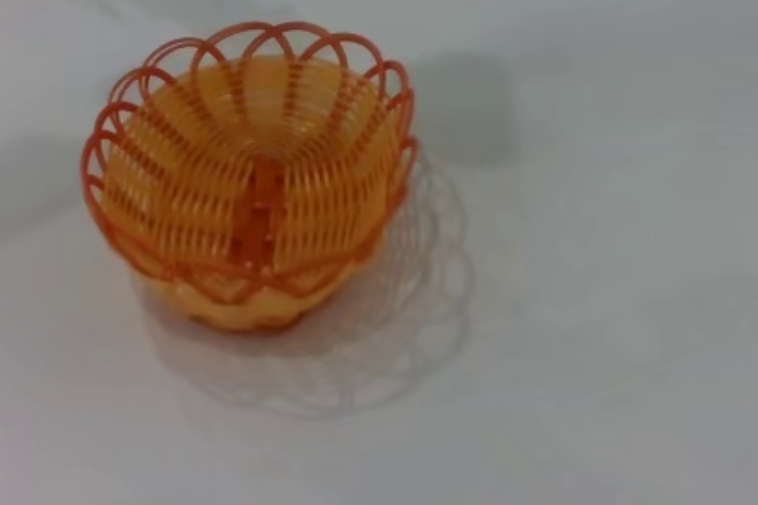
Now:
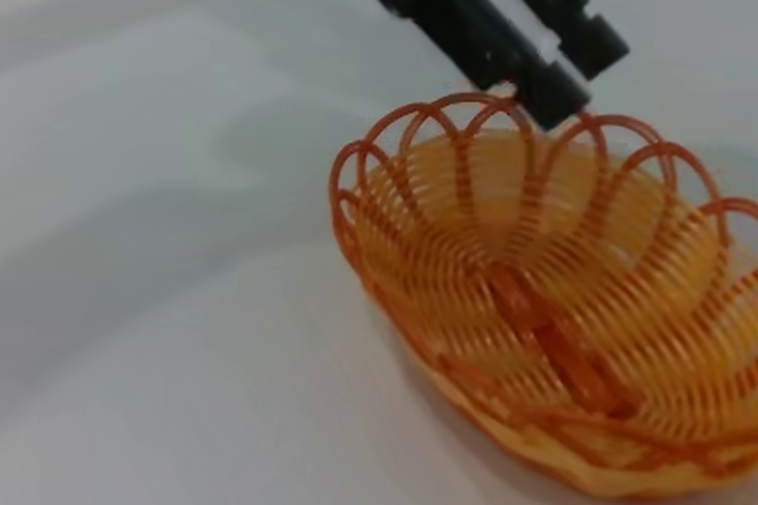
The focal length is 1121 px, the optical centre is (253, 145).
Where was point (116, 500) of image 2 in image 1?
[71, 478]
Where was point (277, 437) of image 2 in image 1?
[228, 416]
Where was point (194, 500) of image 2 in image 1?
[147, 477]
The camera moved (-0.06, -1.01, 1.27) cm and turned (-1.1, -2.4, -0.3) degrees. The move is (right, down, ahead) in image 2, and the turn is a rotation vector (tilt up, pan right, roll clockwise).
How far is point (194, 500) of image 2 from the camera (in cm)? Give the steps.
In image 1: (147, 477)
Lens distortion: small
Without the rotation = (147, 477) rotated by (1.1, 2.4, 0.3) degrees = (193, 452)
Disparity in y = 452 - 500 = -48 px
Pixels from centre = 452 - 145 = 307 px
Depth = (focal length * move down - pixels from centre * move ahead) / disparity = (1121 * (-1.01) - 307 * 1.27) / (-48) = (-1132.21 - 389.89) / (-48) = -1522.1 / (-48) = 31.7 cm
